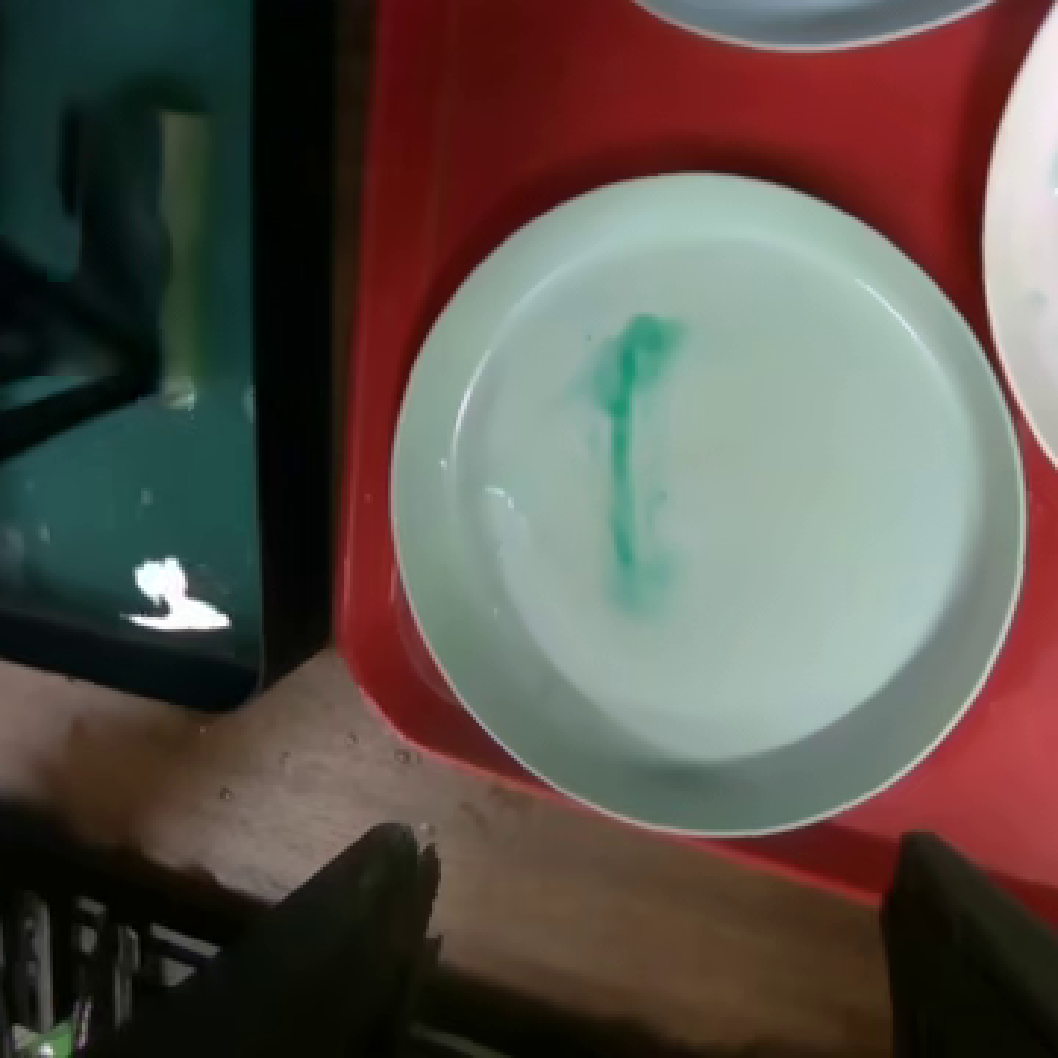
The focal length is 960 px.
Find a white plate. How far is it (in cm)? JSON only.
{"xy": [706, 486], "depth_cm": 28.6}
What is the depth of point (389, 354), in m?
0.310
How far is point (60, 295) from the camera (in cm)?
27.8
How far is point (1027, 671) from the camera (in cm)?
26.2
